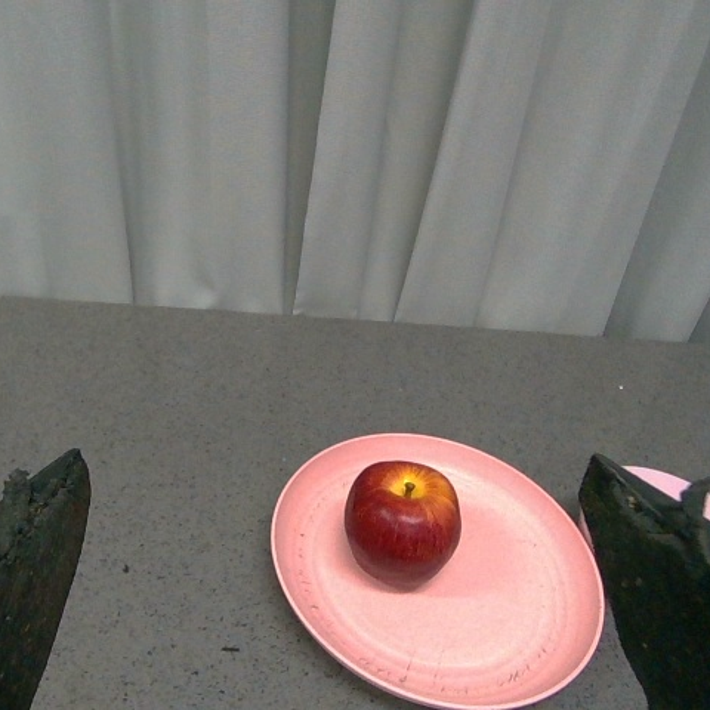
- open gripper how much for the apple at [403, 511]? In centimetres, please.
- 7.4 centimetres.
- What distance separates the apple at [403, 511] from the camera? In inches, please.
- 14.8 inches.
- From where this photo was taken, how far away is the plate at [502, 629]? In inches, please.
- 15.2 inches.
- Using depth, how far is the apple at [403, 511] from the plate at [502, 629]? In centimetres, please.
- 10.6 centimetres.
